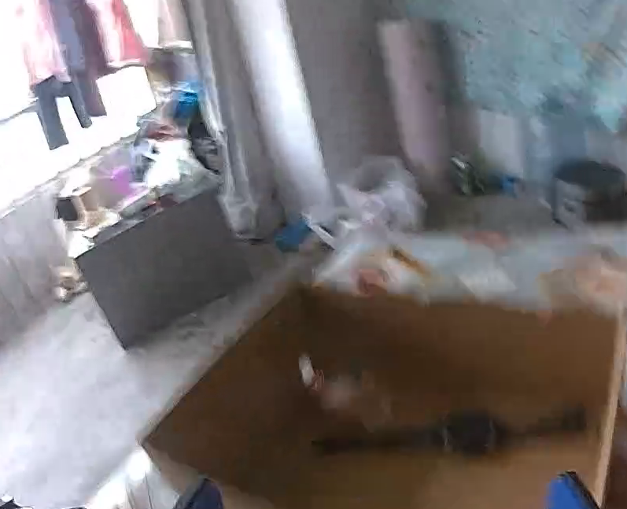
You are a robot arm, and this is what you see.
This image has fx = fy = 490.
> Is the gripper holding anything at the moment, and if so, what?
Nothing, it's empty
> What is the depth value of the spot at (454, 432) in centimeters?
35 centimetres
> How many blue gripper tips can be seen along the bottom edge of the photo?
Two
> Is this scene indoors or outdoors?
Indoors
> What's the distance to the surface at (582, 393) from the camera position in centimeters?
31 centimetres
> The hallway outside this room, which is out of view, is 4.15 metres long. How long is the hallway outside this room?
The hallway is 4.15 metres long.
